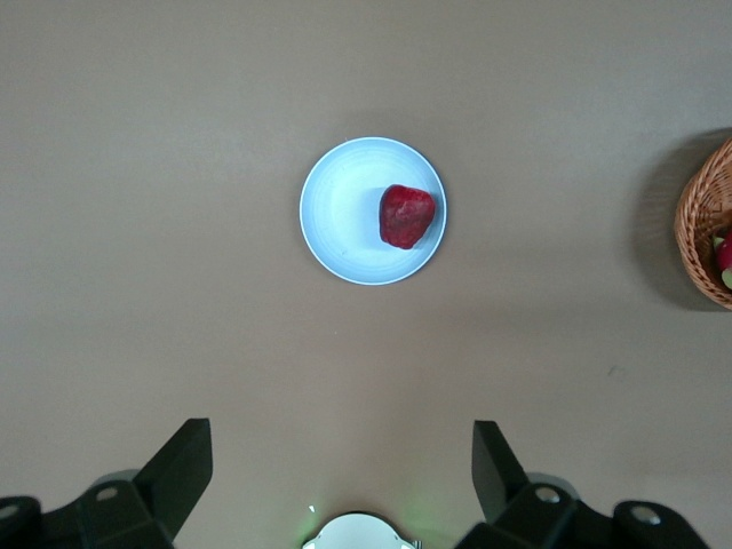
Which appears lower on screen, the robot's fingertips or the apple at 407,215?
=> the robot's fingertips
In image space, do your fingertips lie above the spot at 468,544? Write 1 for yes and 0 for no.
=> 1
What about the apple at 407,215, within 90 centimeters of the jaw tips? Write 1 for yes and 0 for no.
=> 1
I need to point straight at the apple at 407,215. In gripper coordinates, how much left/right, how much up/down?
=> right by 5.9 centimeters / up by 10.8 centimeters
